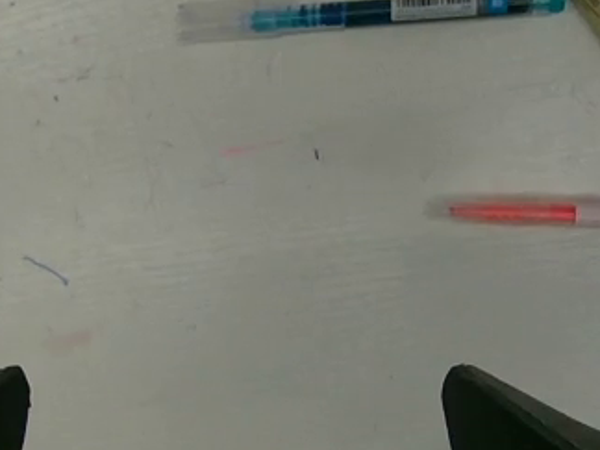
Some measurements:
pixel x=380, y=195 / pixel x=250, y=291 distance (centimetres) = 6.9
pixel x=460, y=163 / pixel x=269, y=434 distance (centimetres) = 14.8
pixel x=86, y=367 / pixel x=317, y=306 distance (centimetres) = 11.5
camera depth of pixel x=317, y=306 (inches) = 12.2
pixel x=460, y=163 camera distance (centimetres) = 28.6
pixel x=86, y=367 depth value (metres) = 0.335
